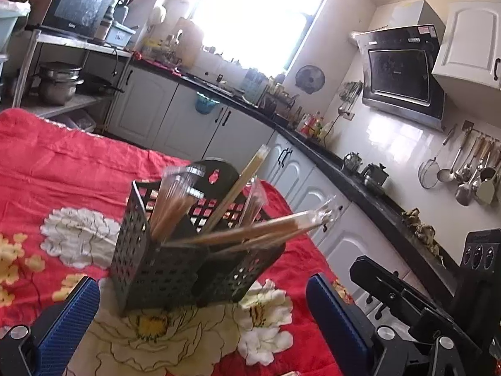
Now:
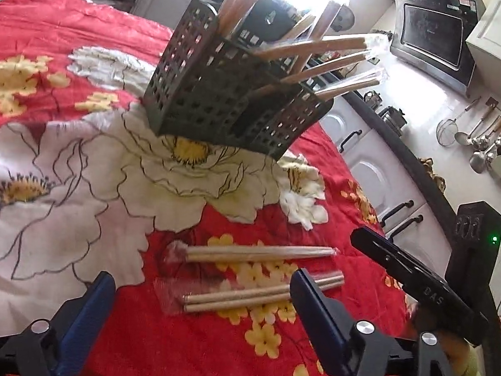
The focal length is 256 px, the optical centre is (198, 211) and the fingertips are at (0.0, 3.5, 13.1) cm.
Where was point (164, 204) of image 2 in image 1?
out of view
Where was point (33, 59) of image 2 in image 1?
[11, 240]
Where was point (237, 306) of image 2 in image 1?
out of view
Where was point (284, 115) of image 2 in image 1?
[237, 270]
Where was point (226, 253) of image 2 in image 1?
out of view
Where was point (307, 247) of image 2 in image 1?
out of view
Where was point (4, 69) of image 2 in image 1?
out of view
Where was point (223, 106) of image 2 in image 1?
[180, 276]
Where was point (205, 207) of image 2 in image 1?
out of view
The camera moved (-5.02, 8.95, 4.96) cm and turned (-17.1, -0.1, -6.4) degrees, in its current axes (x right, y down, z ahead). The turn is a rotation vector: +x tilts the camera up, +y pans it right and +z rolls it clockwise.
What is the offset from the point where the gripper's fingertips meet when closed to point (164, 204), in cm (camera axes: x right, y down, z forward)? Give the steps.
In image 1: out of view, so can't triangulate
Estimated depth ≈ 17.5 cm
Right of the camera = (x − centre x) × depth / focal length = (164 − 198) × 17.5 / 256 = -2.3 cm
Down from the camera = (y − centre y) × depth / focal length = (204 − 211) × 17.5 / 256 = -0.5 cm
Offset = (right, down, depth) − fingertips = (-2.3, -0.5, 17.5) − (0.0, 3.5, 13.1) = (-2.3, -4.0, 4.4) cm
Between the fingers? no
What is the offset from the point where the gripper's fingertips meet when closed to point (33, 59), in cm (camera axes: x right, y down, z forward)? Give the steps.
In image 1: (11, 240)
Lens distortion: too large to triangulate
Estimated depth ≈ 18.2 cm
Right of the camera ≈ -16.5 cm
Down from the camera ≈ -15.1 cm
Offset = (right, down, depth) − fingertips = (-16.5, -15.1, 18.2) − (0.0, 3.5, 13.1) = (-16.5, -18.6, 5.1) cm
Between the fingers? no
